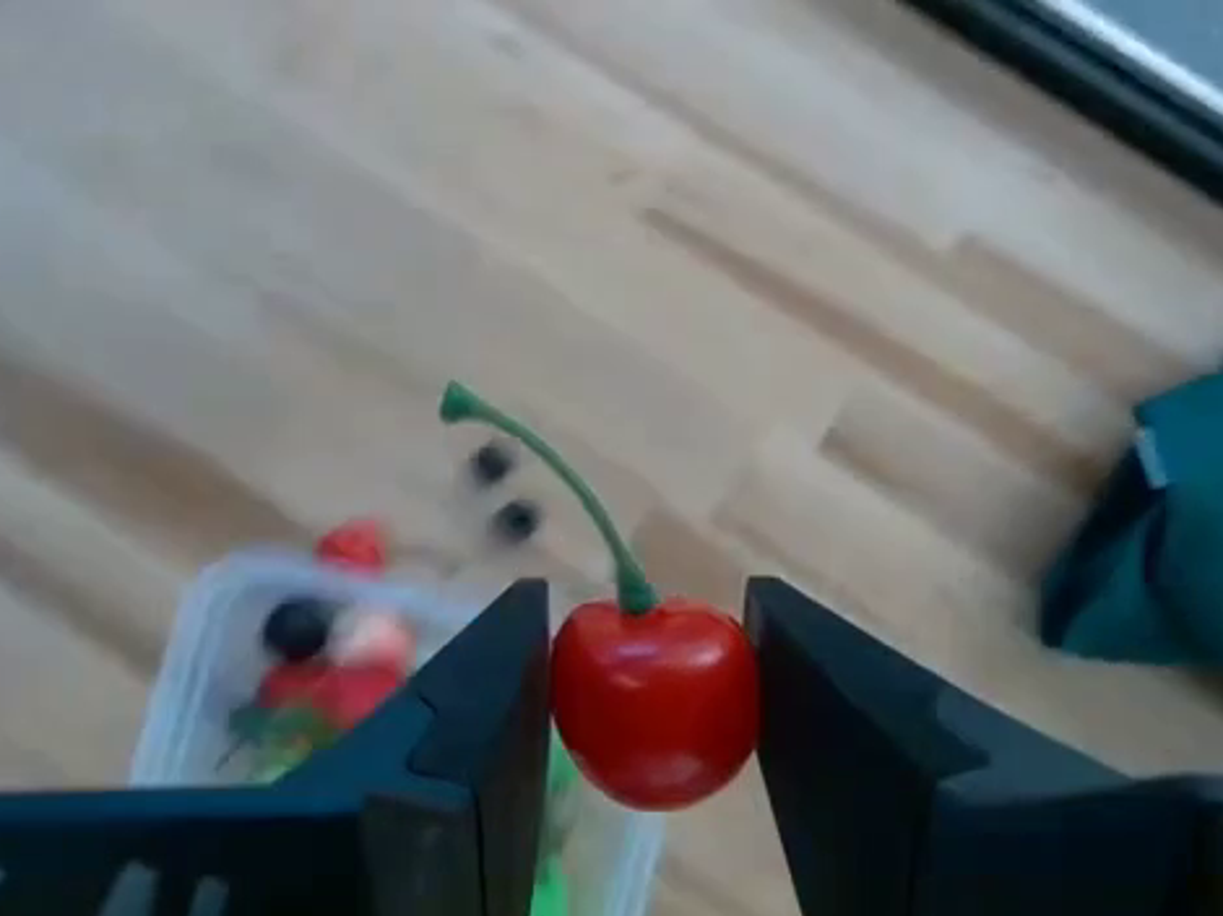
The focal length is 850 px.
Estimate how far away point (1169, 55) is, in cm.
34.7
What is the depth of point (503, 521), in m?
0.339
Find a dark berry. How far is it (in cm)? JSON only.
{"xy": [297, 623], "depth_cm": 30.6}
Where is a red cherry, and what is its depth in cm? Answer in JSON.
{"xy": [651, 672], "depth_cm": 9.2}
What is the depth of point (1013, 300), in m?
0.354
